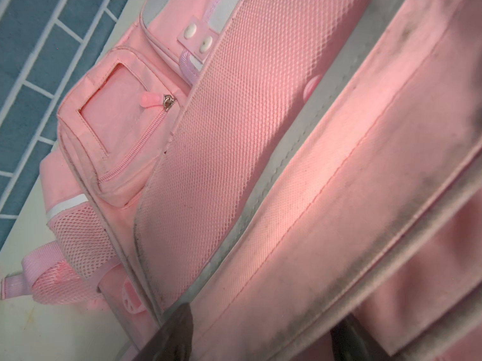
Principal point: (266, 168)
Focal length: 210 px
1. State the position of the pink buckle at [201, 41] relative to the fingertips of the gripper as x, y, z values in cm, with the camera axes being x right, y down, z forward.
(-4.6, -16.1, 7.8)
